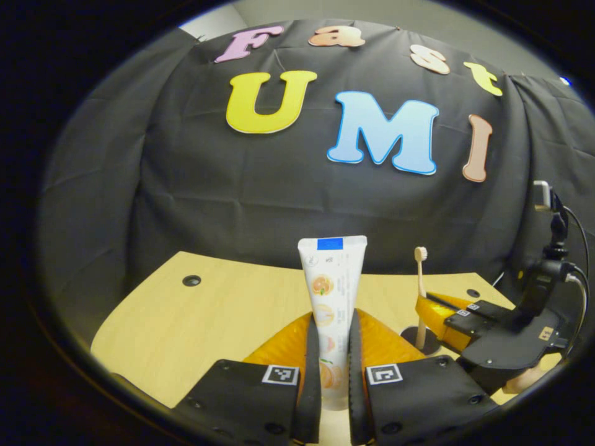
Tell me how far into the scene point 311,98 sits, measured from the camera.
625 millimeters
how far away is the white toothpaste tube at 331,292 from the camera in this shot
103 millimeters
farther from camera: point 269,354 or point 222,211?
point 222,211
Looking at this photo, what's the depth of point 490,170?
532 millimeters
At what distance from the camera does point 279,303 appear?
488 millimeters
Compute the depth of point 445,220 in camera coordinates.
649 millimeters
